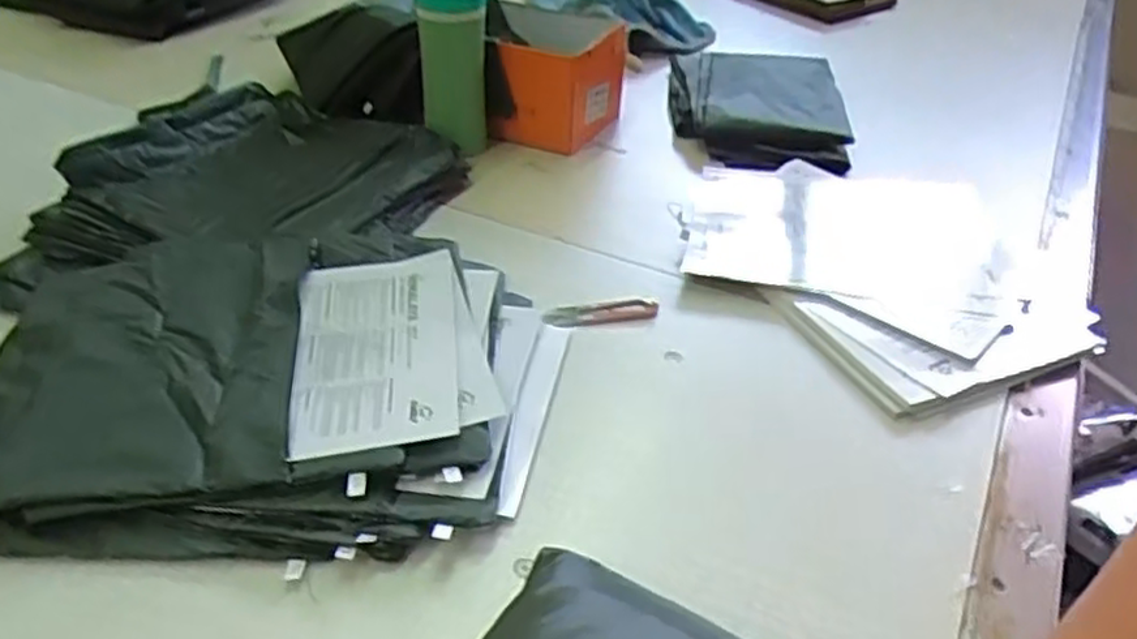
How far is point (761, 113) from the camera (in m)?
1.109
